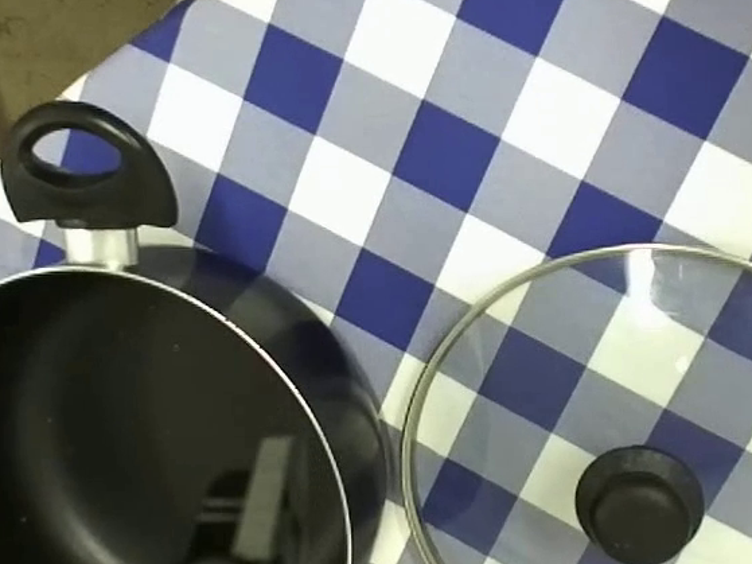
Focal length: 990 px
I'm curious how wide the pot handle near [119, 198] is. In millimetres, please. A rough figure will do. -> 76 mm wide.
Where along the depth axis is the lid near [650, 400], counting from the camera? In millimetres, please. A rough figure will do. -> The depth is 496 mm.
